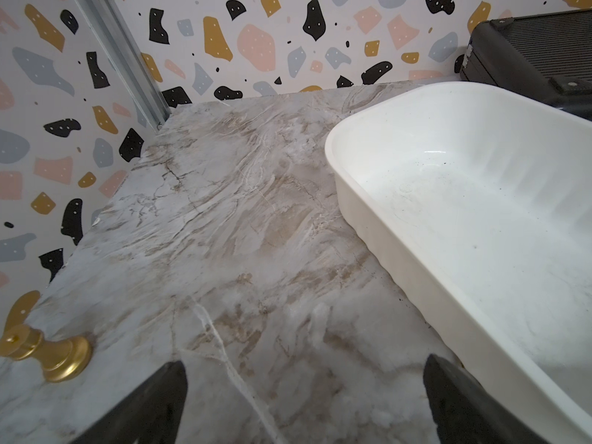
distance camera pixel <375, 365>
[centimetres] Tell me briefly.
The range from the camera to pixel <375, 365> is 15.0 cm.
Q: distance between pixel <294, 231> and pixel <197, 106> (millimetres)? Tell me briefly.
Pixel <197, 106> lies at a distance from pixel <294, 231> of about 329 mm.
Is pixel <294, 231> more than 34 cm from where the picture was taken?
No
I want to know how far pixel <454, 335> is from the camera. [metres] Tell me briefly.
Pixel <454, 335> has a depth from the camera of 0.129 m.
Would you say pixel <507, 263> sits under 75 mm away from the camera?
No
